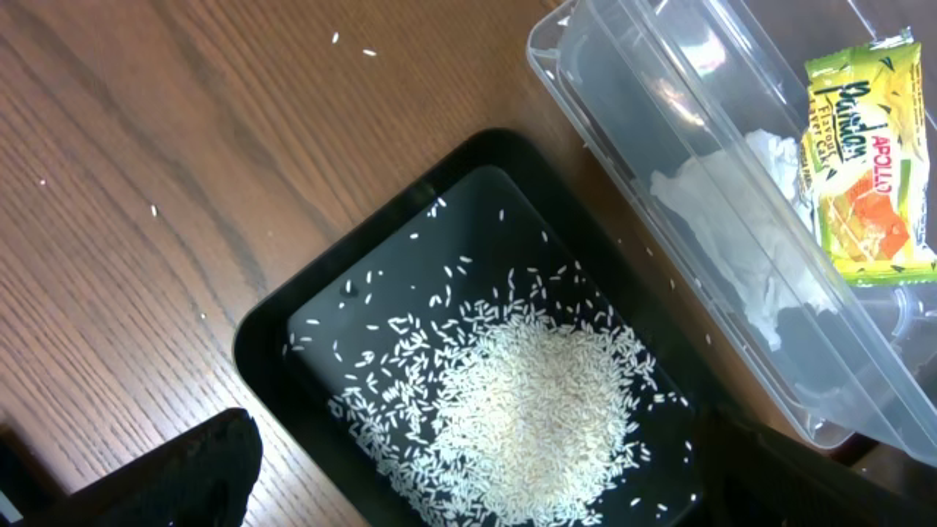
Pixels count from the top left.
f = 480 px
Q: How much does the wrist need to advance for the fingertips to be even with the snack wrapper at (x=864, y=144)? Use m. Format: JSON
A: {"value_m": 0.187}
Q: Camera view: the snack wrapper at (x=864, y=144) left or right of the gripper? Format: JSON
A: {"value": "right"}
